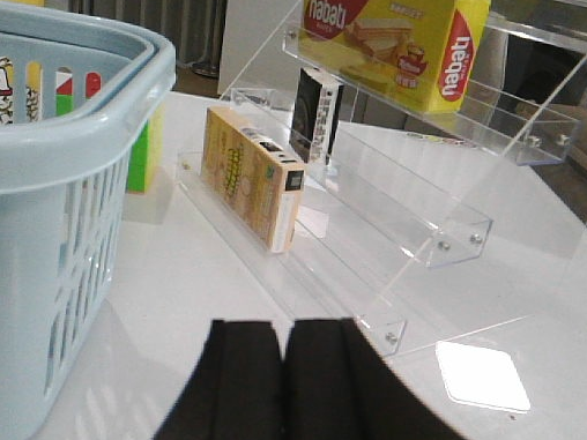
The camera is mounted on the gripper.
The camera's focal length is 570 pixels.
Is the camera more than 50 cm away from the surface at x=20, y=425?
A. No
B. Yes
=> A
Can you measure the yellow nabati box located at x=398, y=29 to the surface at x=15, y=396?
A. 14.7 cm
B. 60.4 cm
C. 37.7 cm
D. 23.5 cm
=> C
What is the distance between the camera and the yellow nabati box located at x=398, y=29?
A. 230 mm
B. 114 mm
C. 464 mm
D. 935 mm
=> C
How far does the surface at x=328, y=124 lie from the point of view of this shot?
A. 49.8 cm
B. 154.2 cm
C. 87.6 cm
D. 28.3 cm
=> A
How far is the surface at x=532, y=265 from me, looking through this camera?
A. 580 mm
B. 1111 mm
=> A
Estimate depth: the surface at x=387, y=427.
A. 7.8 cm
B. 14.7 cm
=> A
